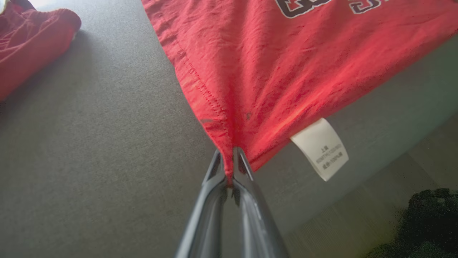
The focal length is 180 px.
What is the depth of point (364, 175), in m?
0.16
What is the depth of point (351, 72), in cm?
13.8
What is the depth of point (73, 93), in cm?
16.7
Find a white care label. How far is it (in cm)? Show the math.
Position in the image: (320, 148)
Endpoints: (307, 127), (339, 169)
Size in pixels = sqrt((339 - 307)^2 + (169 - 127)^2) = 53 px
Real size ≈ 3.1 cm
Depth = focal length * real size / size in pixels = 180 * 3.1 / 53 = 10.5 cm
